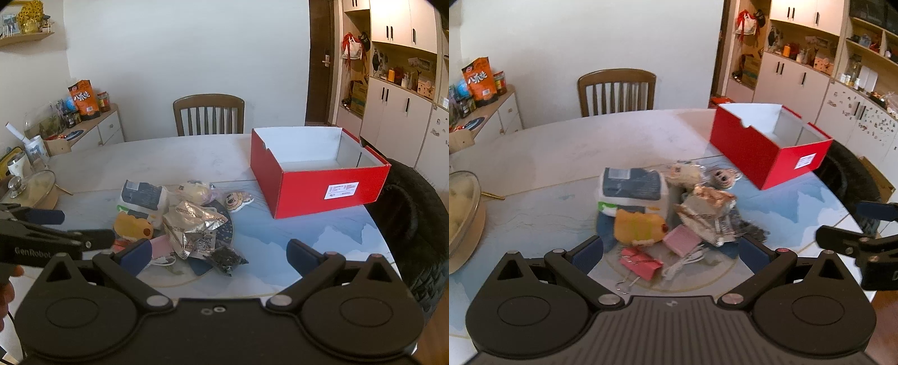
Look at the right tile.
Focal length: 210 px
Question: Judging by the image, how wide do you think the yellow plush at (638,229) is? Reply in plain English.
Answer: Edge to edge, the yellow plush at (638,229) spans 47 mm.

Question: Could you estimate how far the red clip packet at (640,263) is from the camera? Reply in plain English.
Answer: Relative to the camera, the red clip packet at (640,263) sits at a depth of 261 mm.

